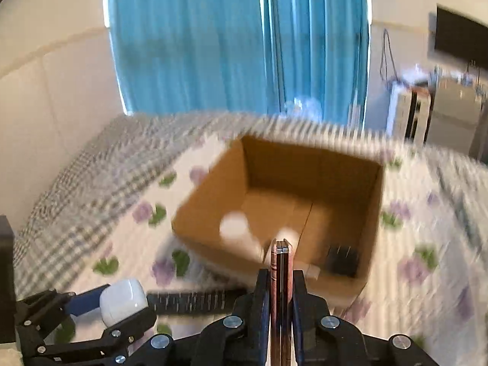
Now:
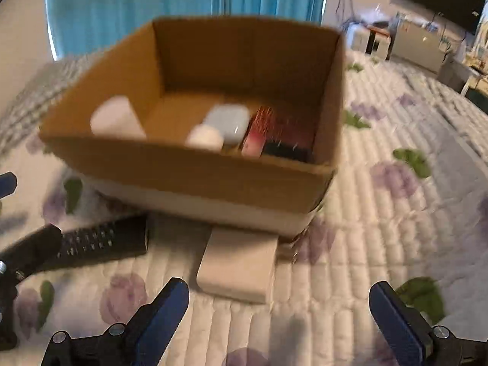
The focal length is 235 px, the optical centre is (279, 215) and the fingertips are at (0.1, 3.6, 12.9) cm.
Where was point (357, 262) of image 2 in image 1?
[381, 324]
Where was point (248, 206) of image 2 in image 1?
[317, 293]
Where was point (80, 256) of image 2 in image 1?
[196, 311]
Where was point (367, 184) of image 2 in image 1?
[394, 273]
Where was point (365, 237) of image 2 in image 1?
[388, 309]
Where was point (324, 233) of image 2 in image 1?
[362, 306]
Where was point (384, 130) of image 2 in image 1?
[411, 227]
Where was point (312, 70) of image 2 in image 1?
[361, 185]
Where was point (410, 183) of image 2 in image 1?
[422, 273]
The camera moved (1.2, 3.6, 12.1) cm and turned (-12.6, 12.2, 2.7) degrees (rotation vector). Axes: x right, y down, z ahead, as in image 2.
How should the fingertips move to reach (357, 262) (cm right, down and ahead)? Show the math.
Match in image 1: (381, 324)
Lens distortion: too large to triangulate
Depth ≈ 16.6 cm
Right of the camera ≈ 5.8 cm
Down from the camera ≈ 3.5 cm
Offset = (right, down, depth) - fingertips = (5.8, 3.5, 16.6) - (0.1, 3.6, 12.9) = (5.7, -0.1, 3.7) cm
If I closed now, would that point be between the fingertips? no
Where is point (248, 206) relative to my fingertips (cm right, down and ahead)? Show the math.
Match in image 1: (317, 293)
Lens distortion: too large to triangulate
Depth ≈ 13.7 cm
Right of the camera = (x - centre x) · depth / focal length = (248 - 279) · 13.7 / 235 = -1.8 cm
Down from the camera = (y - centre y) · depth / focal length = (206 - 215) · 13.7 / 235 = -0.5 cm
Offset = (right, down, depth) - fingertips = (-1.8, -0.5, 13.7) - (0.1, 3.6, 12.9) = (-1.9, -4.1, 0.8) cm
If I closed now, would that point be between the fingertips? no
